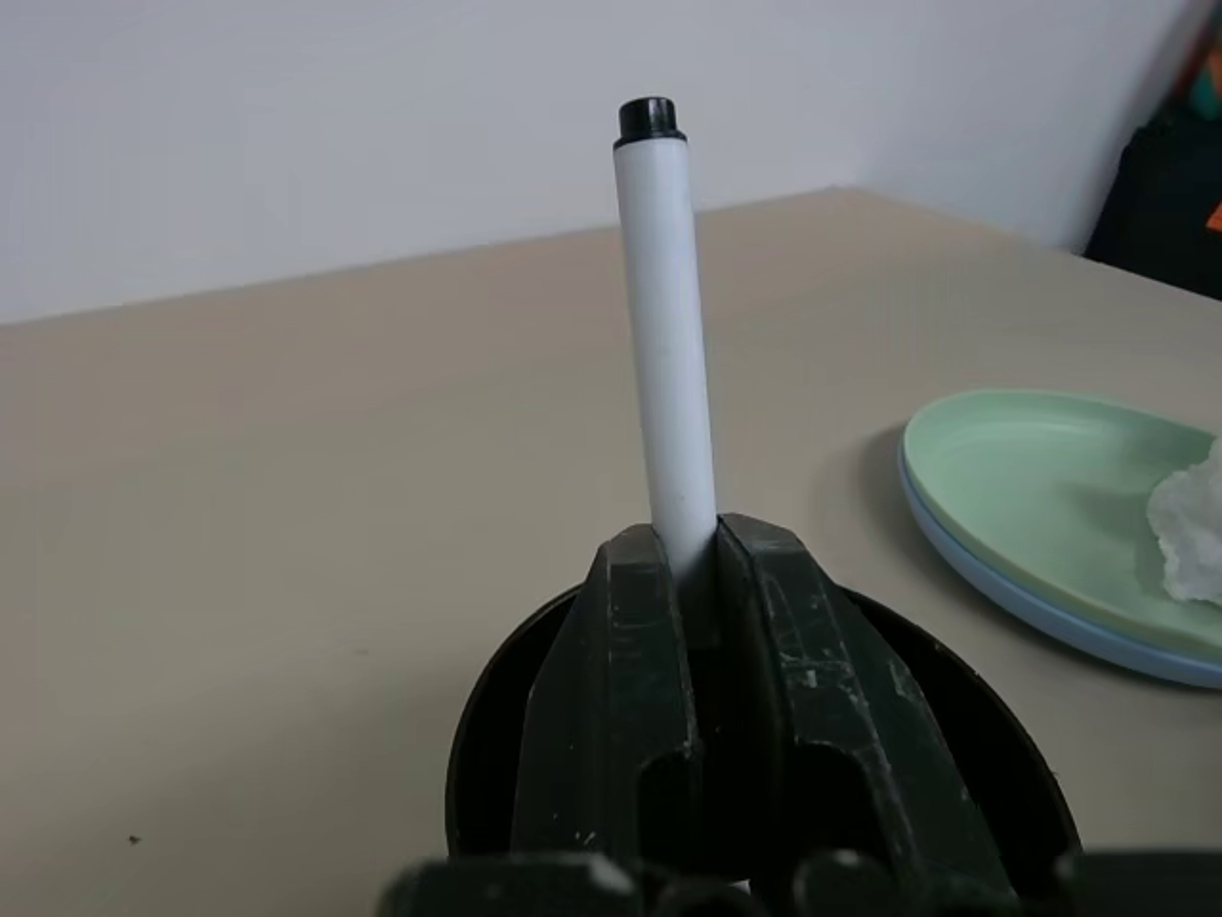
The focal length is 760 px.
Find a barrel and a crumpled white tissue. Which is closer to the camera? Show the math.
Barrel: at (667, 362), depth: about 9.6 cm
Crumpled white tissue: at (1192, 530), depth: about 31.2 cm
Compare the depths: 9.6 < 31.2
Closer to the camera: barrel
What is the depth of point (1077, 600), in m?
0.270
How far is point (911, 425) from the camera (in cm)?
36.5
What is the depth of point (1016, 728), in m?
0.137
